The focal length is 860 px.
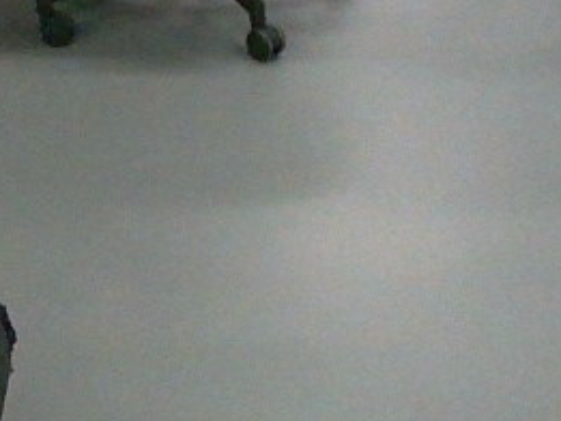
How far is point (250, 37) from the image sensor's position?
1.44m

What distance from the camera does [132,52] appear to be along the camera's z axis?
58.09 inches

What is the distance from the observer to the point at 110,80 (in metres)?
1.39

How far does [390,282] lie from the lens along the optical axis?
99.3 cm

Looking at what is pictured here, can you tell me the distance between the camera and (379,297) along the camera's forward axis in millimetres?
973

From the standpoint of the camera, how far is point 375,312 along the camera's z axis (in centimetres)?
95.4

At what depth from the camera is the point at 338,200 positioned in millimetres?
1118

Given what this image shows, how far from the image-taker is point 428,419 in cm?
83.7

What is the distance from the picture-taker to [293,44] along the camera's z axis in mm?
1500
